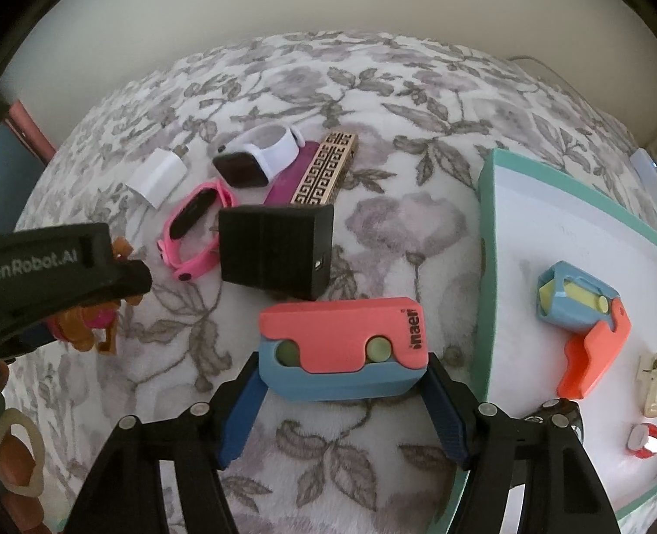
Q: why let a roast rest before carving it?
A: Resting lets the juices settle back through the meat so less runs out when you cut it.
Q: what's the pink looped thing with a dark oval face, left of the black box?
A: a pink wristband or watch
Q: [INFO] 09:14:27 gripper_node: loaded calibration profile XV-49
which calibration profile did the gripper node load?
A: XV-49
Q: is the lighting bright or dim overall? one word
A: Bright
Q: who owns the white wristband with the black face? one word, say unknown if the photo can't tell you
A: Unknown
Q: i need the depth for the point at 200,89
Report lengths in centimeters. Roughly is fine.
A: As far as I can tell, the point at 200,89 is 27cm from the camera.
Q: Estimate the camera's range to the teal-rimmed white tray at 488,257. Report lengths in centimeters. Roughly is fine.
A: Seen from the camera, the teal-rimmed white tray at 488,257 lies at a depth of 12cm.
